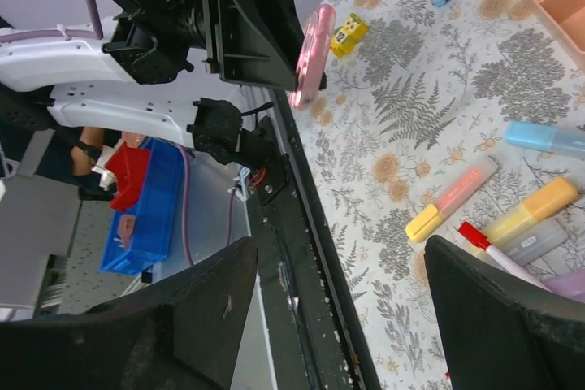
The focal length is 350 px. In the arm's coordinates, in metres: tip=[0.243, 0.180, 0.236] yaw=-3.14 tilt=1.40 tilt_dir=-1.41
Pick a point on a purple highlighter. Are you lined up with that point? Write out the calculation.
Purple highlighter: at (579, 284)
Where the gripper would land if lowered vertically: (518, 308)
Error right in the picture ≈ 0.053 m
Error up in the picture ≈ 0.009 m
Picture right, in the arm's axes = (cos(yaw), sin(yaw)) = (cos(-3.14), sin(-3.14)) = (-1.000, -0.002)
Picture up, in the arm's axes = (-sin(yaw), cos(yaw)) = (0.002, -1.000)
Move = error right × picture right + error up × picture up = 0.053 × (-1.000, -0.002) + 0.009 × (0.002, -1.000) = (-0.053, -0.009) m
New position = tip + move = (0.243, 0.180) + (-0.053, -0.009) = (0.190, 0.171) m
Length of the move = √((-0.053)² + (-0.009)²) = 0.054 m
Lined up (within 0.02 m)? 0.054 ≥ 0.02, so no
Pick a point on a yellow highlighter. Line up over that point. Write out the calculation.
Yellow highlighter: at (556, 195)
Where the gripper would land if lowered vertically: (518, 308)
Error right in the picture ≈ 0.055 m
Error up in the picture ≈ 0.084 m
Picture right, in the arm's axes = (cos(yaw), sin(yaw)) = (cos(-3.14), sin(-3.14)) = (-1.000, -0.002)
Picture up, in the arm's axes = (-sin(yaw), cos(yaw)) = (0.002, -1.000)
Move = error right × picture right + error up × picture up = 0.055 × (-1.000, -0.002) + 0.084 × (0.002, -1.000) = (-0.055, -0.084) m
New position = tip + move = (0.243, 0.180) + (-0.055, -0.084) = (0.188, 0.096) m
Length of the move = √((-0.055)² + (-0.084)²) = 0.100 m
Lined up to begin with (within 0.02 m)? 0.100 ≥ 0.02, so no
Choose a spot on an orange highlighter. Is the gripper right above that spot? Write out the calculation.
Orange highlighter: at (441, 209)
Where the gripper would land if lowered vertically: (518, 308)
Error right in the picture ≈ -0.051 m
Error up in the picture ≈ 0.104 m
Picture right, in the arm's axes = (cos(yaw), sin(yaw)) = (cos(-3.14), sin(-3.14)) = (-1.000, -0.002)
Picture up, in the arm's axes = (-sin(yaw), cos(yaw)) = (0.002, -1.000)
Move = error right × picture right + error up × picture up = -0.051 × (-1.000, -0.002) + 0.104 × (0.002, -1.000) = (0.051, -0.104) m
New position = tip + move = (0.243, 0.180) + (0.051, -0.104) = (0.294, 0.076) m
Length of the move = √(0.051² + (-0.104)²) = 0.116 m
Lined up (within 0.02 m)? 0.116 ≥ 0.02, so no
